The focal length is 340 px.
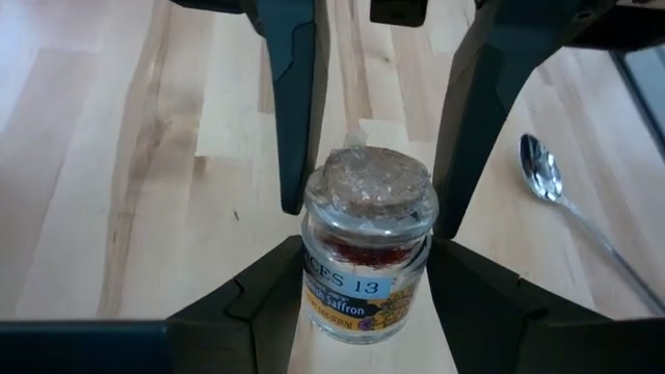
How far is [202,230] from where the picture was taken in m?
0.233

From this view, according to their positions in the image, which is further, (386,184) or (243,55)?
(243,55)

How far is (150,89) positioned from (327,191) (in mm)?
249

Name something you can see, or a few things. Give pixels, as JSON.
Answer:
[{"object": "small glass spice jar", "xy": [366, 249]}]

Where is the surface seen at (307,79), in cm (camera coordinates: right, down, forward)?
(-0.8, -3.1, 9.3)

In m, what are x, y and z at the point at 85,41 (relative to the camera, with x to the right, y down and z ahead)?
(-0.212, -0.126, 0.282)

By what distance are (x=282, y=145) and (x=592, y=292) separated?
0.292 meters

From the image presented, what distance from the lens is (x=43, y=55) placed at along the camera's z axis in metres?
0.269

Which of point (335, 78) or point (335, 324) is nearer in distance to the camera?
point (335, 324)

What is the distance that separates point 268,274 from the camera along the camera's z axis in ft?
0.249

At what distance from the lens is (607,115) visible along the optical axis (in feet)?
1.167

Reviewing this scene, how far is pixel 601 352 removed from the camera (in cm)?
4.4

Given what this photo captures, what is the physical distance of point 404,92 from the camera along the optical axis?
31.9 centimetres

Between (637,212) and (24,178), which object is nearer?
(24,178)

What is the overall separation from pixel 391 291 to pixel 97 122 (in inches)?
10.48

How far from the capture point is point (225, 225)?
237 millimetres

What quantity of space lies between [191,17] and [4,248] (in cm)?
23.6

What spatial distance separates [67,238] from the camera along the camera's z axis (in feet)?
0.709
